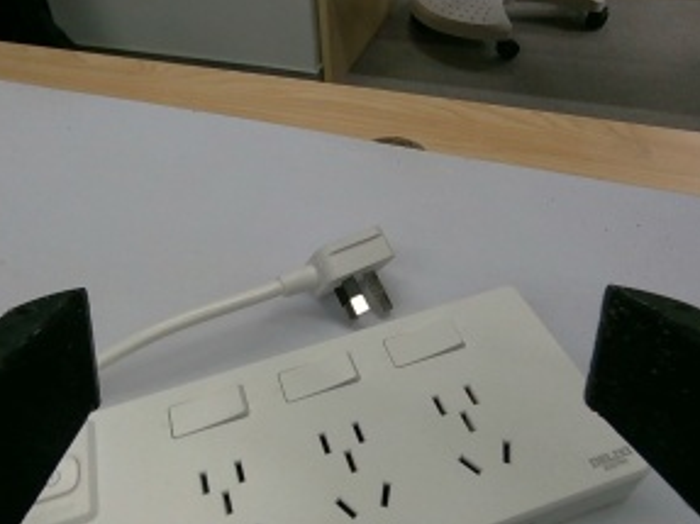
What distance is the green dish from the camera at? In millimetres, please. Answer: green dish not found
